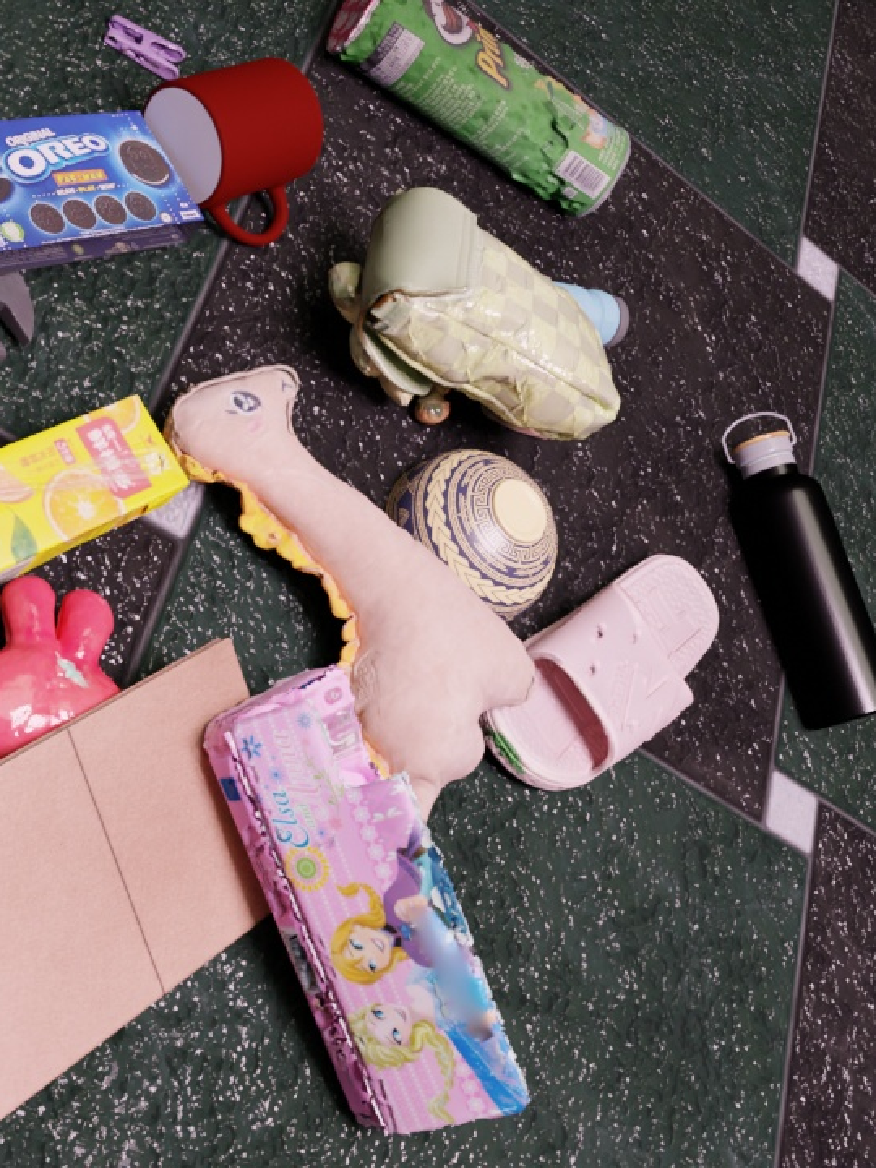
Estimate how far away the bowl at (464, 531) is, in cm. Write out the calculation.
Edges: (411, 469), (545, 590)
Actual size ≈ 11.0 cm
Size in pixels = √((545 - 411)² + (590 - 469)²) = 181 px
Focal length ≈ 1490 px
Distance = focal length · actual size / size in pixels = 1490 · 11.0 / 181 = 90.6 cm
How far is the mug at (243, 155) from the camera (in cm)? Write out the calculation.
Edges: (174, 80), (273, 242)
Actual size ≈ 11.4 cm
Size in pixels = √((273 - 174)² + (242 - 80)²) = 190 px
Distance = focal length · actual size / size in pixels = 1490 · 11.4 / 190 = 89.4 cm
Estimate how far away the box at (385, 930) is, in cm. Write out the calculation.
Edges: (273, 685), (454, 1125)
Actual size ≈ 23.4 cm
Size in pixels = √((454 - 273)² + (1125 - 685)²) = 476 px
Distance = focal length · actual size / size in pixels = 1490 · 23.4 / 476 = 73.2 cm
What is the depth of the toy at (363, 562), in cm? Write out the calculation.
Edges: (182, 394), (482, 758)
Actual size ≈ 26.1 cm
Size in pixels = √((482 - 182)² + (758 - 394)²) = 472 px
Distance = focal length · actual size / size in pixels = 1490 · 26.1 / 472 = 82.4 cm
